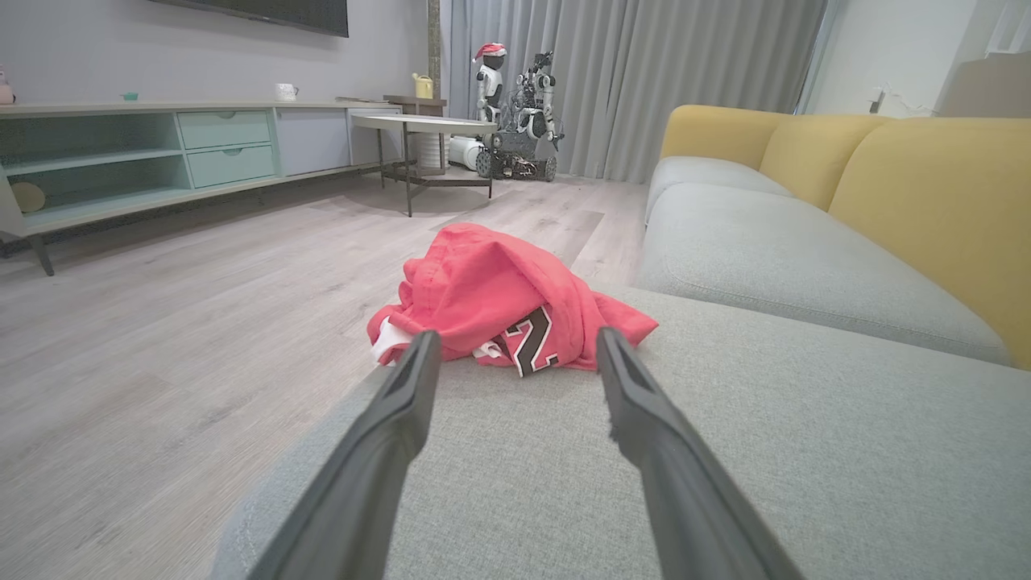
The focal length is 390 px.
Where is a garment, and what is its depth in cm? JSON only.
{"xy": [498, 297], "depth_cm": 33.3}
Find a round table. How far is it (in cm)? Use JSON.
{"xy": [426, 129], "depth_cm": 190.8}
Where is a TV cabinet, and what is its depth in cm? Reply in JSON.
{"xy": [161, 153], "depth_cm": 143.3}
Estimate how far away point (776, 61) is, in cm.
299.0
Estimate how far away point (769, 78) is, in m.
3.049
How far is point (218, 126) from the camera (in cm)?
160.9
